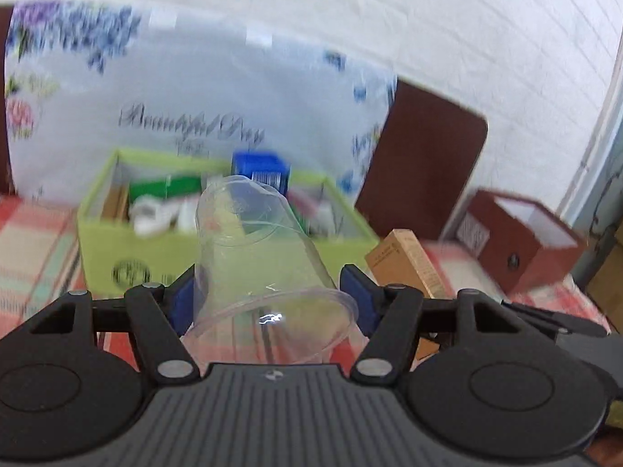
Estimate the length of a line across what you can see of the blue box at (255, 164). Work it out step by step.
Physical span ≈ 6.6 cm
Opposite edges: (233, 155), (289, 178)
Apparent span = √((289 - 233)² + (178 - 155)²) = 61 px
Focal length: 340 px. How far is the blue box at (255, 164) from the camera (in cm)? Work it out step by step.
Distance = focal length × physical span / apparent span = 340 × 6.6 / 61 = 36.8 cm
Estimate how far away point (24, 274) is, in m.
0.27
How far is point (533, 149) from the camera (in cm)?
54.8
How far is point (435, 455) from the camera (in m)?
0.04
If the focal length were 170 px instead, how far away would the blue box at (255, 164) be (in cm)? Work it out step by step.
Distance = focal length × physical span / apparent span = 170 × 6.6 / 61 = 18.4 cm
